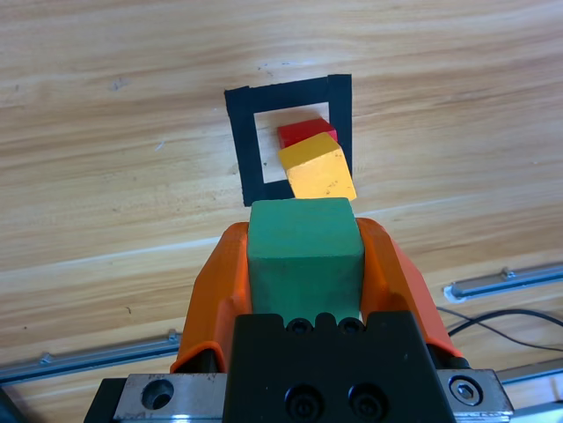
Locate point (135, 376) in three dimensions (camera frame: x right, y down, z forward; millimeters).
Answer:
(-33, 38, 79)

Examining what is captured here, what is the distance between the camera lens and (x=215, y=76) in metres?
0.264

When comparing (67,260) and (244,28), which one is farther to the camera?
(67,260)

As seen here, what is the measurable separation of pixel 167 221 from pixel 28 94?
0.141 metres

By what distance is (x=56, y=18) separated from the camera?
0.233 meters

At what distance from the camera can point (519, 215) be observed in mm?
369

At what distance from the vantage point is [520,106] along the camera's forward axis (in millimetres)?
310

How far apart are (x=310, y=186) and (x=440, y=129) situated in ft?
0.517

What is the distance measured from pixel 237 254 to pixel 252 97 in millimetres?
190

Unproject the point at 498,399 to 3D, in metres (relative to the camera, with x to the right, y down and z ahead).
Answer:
(0.046, 0.039, 0.073)

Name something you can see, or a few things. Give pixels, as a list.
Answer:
- black cable [510,312]

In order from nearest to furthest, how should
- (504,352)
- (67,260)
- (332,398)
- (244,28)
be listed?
(332,398) → (244,28) → (67,260) → (504,352)

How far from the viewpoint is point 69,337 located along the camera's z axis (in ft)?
1.184

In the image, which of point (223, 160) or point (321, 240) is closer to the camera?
point (321, 240)

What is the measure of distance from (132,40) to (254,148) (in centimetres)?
11.9

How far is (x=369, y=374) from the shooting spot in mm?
68

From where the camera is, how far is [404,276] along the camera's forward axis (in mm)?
103

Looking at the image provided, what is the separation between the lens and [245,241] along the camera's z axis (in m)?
0.127
